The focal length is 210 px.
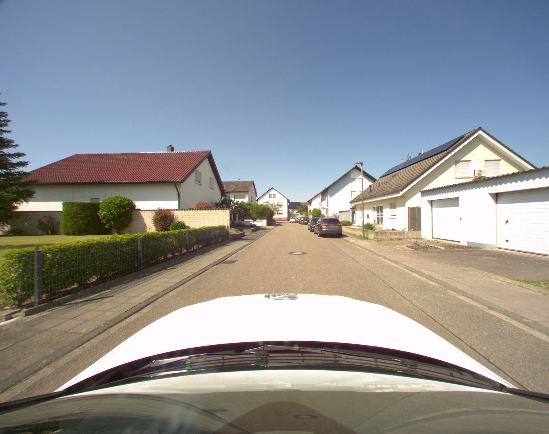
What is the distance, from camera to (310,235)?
17000 millimetres

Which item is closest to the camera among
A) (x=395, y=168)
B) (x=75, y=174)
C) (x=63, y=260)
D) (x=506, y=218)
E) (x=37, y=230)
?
(x=63, y=260)

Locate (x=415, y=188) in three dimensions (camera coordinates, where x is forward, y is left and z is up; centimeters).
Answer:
(1523, -1017, 200)

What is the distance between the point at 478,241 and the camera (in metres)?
8.94

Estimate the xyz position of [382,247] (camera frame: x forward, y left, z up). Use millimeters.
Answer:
(9799, -4977, -1507)

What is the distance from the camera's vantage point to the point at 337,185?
1656 inches

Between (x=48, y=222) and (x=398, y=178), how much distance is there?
1072 inches

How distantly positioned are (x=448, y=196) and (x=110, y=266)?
46.9 feet

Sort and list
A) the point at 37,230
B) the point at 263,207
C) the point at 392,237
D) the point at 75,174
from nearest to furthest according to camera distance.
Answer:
the point at 392,237, the point at 37,230, the point at 75,174, the point at 263,207

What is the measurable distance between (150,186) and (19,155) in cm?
767

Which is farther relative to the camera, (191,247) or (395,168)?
(395,168)

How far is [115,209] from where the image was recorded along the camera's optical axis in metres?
12.8

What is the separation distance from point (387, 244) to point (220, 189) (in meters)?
20.9

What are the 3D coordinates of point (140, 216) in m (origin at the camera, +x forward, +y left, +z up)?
(13.69, 9.17, -0.03)

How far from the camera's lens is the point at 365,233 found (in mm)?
13806

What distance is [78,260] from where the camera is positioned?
4.47 m

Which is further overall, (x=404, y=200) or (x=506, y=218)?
(x=404, y=200)

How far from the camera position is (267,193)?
231 ft

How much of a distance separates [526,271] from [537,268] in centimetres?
70

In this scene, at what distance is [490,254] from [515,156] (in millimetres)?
12813

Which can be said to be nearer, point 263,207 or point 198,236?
point 198,236

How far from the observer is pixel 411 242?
11257 millimetres

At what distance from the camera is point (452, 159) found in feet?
49.6
